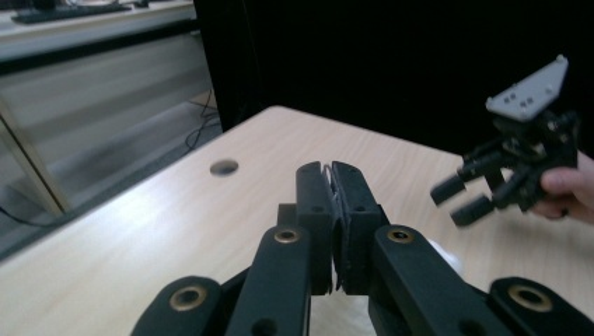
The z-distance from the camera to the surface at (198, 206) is 44.8 centimeters.
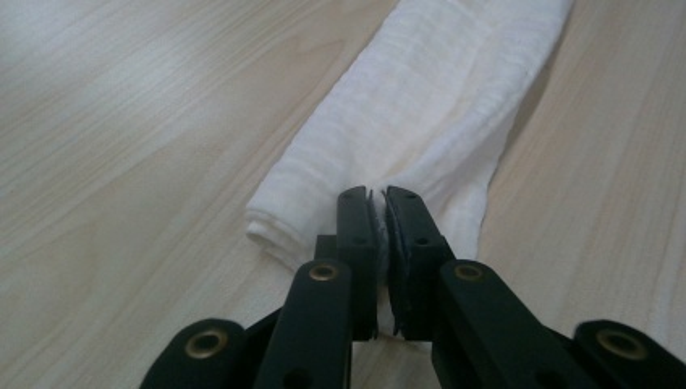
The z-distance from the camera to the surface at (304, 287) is 6.7 centimeters.
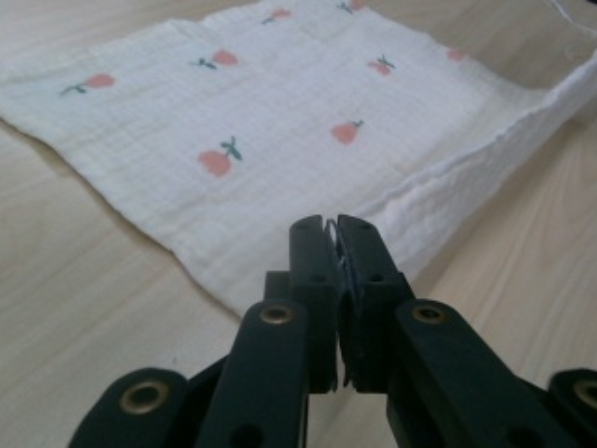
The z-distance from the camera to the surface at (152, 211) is 18.0 centimeters.
